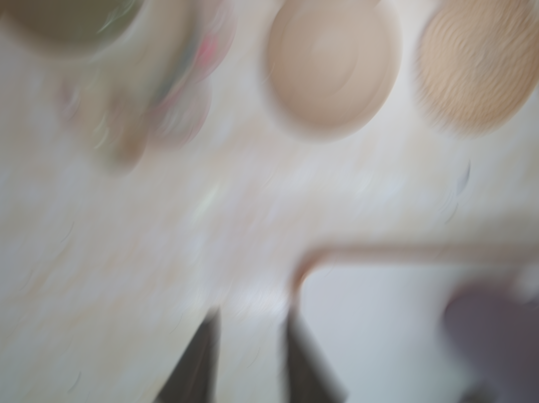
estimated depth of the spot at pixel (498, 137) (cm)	22.4
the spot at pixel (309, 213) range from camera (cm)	21.2
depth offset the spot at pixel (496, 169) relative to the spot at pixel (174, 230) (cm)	3.1
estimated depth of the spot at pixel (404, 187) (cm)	22.0
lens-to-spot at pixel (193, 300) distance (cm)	20.9
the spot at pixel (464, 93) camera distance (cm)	21.0
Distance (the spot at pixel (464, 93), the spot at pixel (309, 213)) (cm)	16.4
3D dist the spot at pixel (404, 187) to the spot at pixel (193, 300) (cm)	21.8
